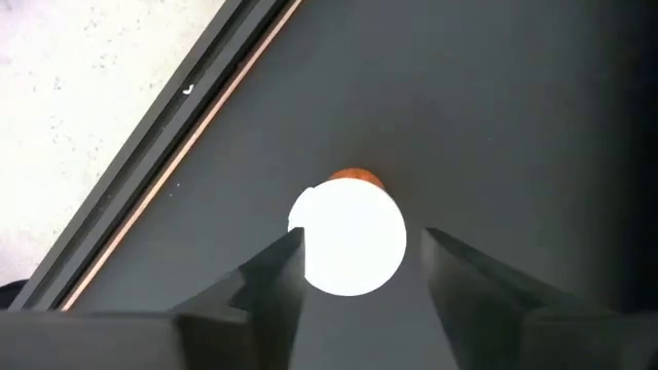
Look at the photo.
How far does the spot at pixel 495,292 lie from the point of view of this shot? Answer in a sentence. That's 2.5 inches.
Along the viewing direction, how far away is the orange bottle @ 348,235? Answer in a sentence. Its depth is about 4.5 inches.
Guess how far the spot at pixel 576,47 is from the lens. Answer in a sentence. It's about 6.2 inches away.
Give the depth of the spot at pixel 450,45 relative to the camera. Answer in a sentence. The camera is 6.5 inches from the spot at pixel 450,45.
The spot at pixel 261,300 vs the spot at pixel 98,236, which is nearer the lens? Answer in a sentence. The spot at pixel 261,300 is closest.
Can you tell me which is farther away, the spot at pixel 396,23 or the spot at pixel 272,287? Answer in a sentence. The spot at pixel 396,23 is further.
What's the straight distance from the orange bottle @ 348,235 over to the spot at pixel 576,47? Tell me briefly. 5.8 inches
